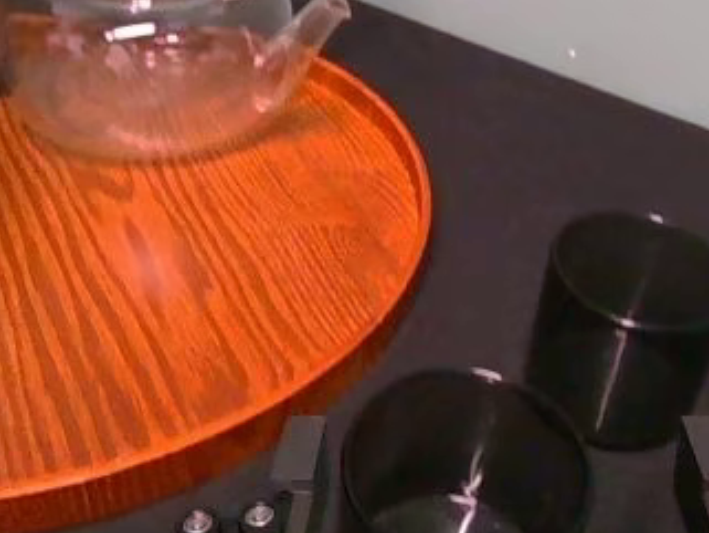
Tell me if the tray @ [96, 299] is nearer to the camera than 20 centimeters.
no
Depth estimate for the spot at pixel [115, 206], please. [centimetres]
40.1
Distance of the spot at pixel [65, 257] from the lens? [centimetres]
37.3
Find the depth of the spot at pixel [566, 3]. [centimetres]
52.0
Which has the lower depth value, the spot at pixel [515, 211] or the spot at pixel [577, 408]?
spot at pixel [577, 408]
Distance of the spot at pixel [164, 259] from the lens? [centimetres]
37.4
